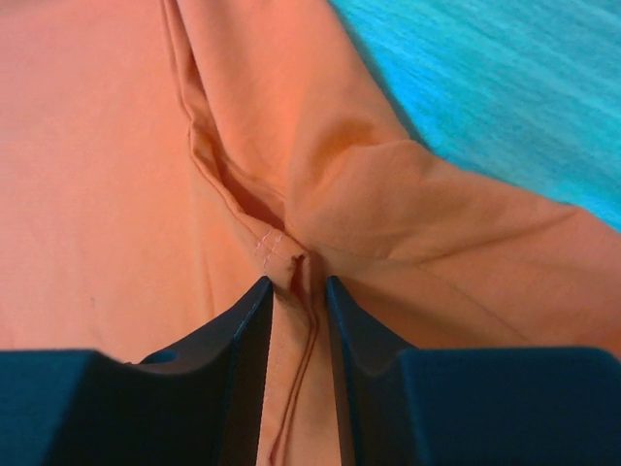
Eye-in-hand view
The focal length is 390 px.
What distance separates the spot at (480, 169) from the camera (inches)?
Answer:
roughly 5 inches
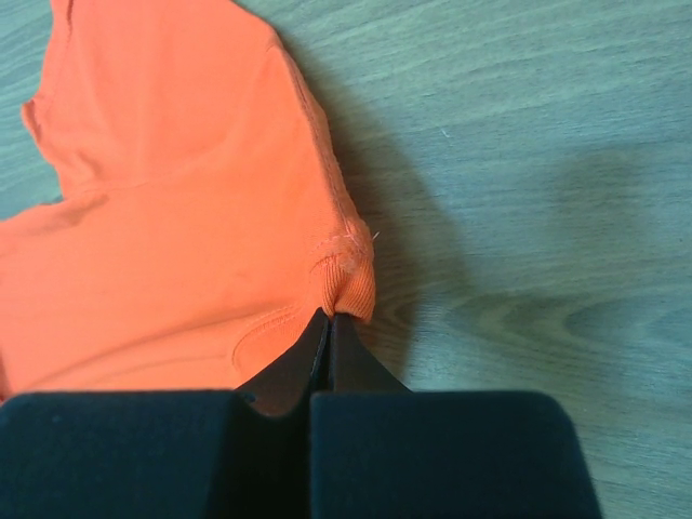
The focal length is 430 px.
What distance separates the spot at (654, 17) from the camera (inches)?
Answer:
roughly 5 inches
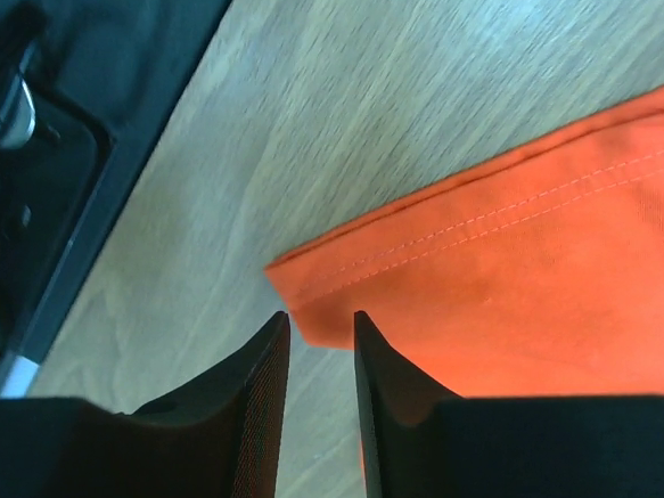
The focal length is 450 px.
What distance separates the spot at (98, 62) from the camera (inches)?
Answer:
roughly 6 inches
